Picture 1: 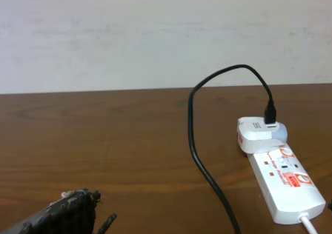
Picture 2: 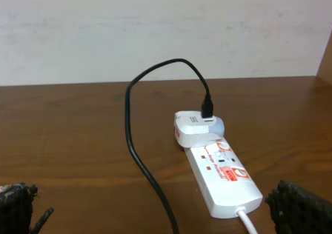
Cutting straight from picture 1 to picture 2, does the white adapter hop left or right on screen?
left

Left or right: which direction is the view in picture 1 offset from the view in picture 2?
left

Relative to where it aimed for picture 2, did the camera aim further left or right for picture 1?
left

